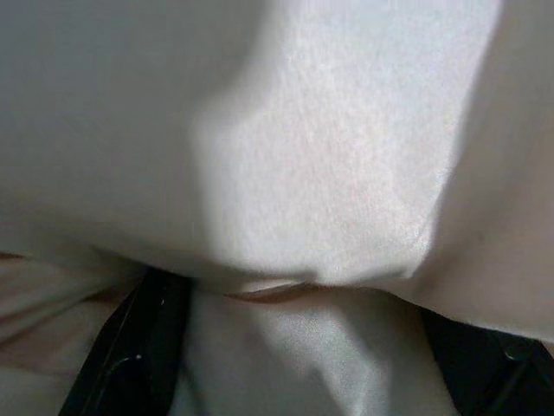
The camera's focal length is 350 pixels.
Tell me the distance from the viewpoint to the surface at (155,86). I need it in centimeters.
The depth is 6.0 centimeters.
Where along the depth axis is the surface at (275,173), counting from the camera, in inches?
The camera is 2.3 inches from the surface at (275,173).
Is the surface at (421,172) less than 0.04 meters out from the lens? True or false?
false
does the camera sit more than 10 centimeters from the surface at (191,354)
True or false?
false
